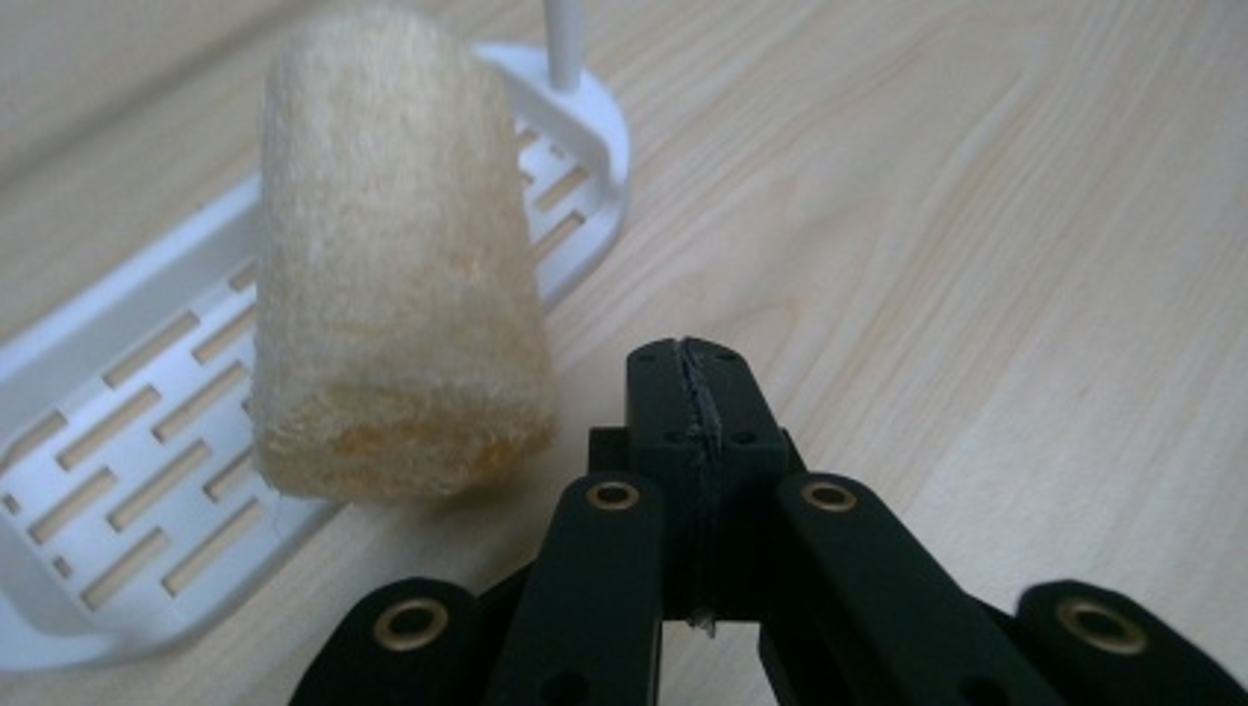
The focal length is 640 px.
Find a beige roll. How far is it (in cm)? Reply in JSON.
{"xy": [404, 389], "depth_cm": 9.7}
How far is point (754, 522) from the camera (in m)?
0.079
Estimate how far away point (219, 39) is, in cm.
17.8
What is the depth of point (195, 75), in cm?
17.2
